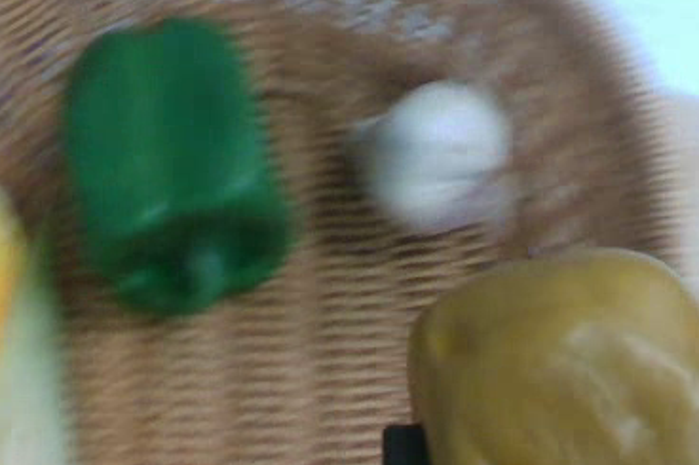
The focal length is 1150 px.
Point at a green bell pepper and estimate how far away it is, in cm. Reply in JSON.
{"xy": [171, 167], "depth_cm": 33.7}
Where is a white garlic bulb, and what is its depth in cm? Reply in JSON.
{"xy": [434, 154], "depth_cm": 35.7}
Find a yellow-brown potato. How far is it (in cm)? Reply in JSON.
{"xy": [595, 437], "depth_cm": 14.5}
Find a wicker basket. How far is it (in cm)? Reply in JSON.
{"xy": [283, 393], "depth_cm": 38.0}
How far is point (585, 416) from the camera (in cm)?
14.6
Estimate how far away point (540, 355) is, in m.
0.149
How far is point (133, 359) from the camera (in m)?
0.383
